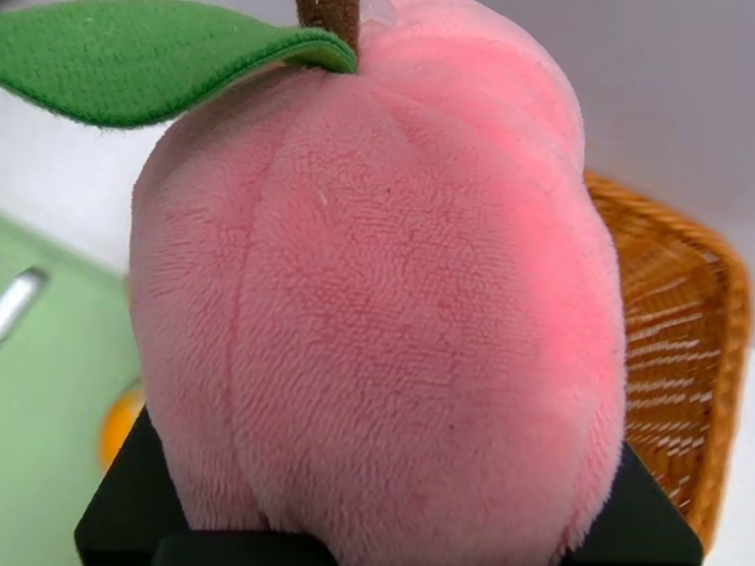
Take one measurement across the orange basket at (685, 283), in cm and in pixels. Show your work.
Actual span ≈ 16.9 cm
Edges: (663, 206), (714, 528)
Apparent span = sqrt((714 - 663)^2 + (528 - 206)^2) = 326 px
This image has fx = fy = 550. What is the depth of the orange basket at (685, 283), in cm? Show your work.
Depth = focal length * actual span / apparent span = 550 * 16.9 / 326 = 28.5 cm
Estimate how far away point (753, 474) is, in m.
0.345
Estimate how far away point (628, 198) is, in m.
0.311
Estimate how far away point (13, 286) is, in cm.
32.4
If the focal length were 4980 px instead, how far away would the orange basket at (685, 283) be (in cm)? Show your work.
Depth = focal length * actual span / apparent span = 4980 * 16.9 / 326 = 258.2 cm
